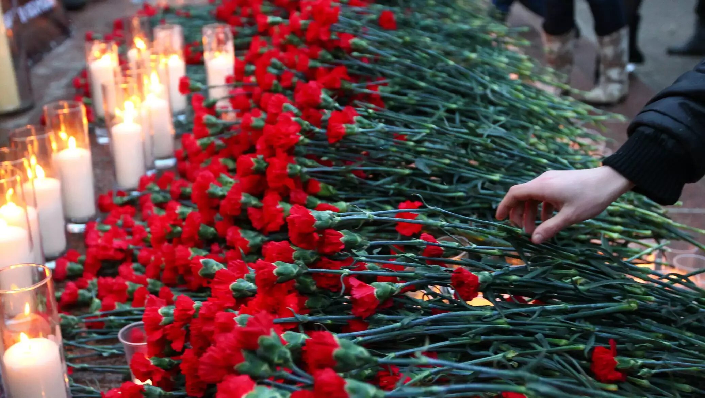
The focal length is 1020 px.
The object referred to as the glass candle holder seen at column 44, row 185 is roughly 0.20 m long.
Of the two objects, the white pillar candle seen at column 49, row 212 and the clear glass votive cup seen at column 72, row 161, the larger is the clear glass votive cup.
The clear glass votive cup seen at column 72, row 161 measures 0.06 m across.
